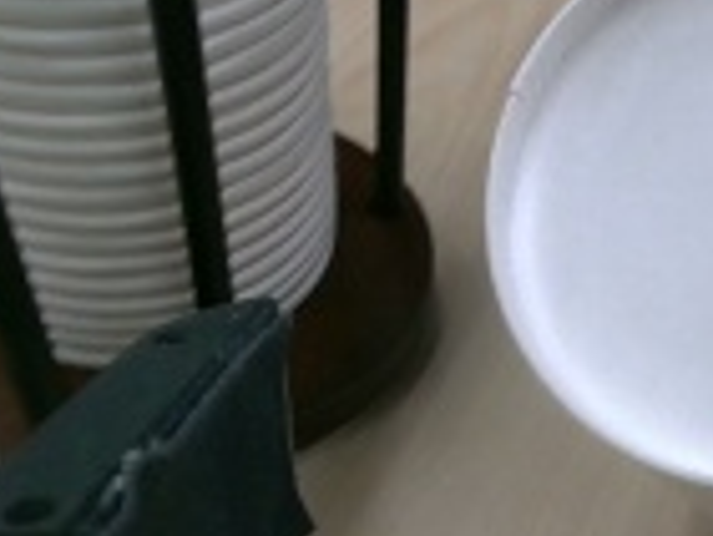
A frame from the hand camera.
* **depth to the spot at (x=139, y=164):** 19.1 centimetres
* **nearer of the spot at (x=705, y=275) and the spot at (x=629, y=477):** the spot at (x=705, y=275)
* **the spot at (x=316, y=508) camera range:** 21.3 centimetres
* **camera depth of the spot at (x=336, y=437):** 22.4 centimetres
